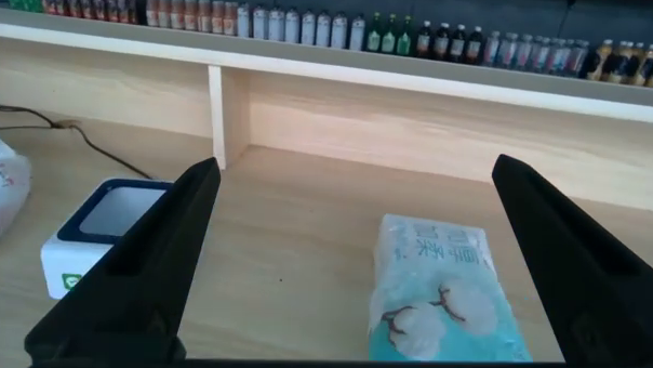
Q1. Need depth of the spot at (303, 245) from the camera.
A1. Approximately 36.8 cm.

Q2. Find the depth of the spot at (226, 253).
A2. Approximately 34.9 cm.

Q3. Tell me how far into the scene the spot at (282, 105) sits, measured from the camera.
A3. Approximately 52.7 cm.

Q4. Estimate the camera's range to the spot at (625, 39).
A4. Approximately 162.9 cm.

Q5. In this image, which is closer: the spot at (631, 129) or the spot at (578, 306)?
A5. The spot at (578, 306).

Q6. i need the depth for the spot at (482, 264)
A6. Approximately 30.5 cm.

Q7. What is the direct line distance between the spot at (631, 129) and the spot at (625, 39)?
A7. Approximately 168.0 cm.

